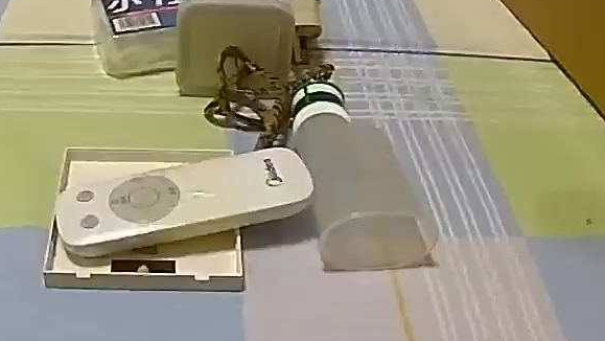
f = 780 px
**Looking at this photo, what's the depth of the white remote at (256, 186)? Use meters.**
In this image, the depth of the white remote at (256, 186) is roughly 0.358 m.

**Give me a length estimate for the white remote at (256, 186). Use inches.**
A ruler laid along the white remote at (256, 186) would read about 4.6 in.

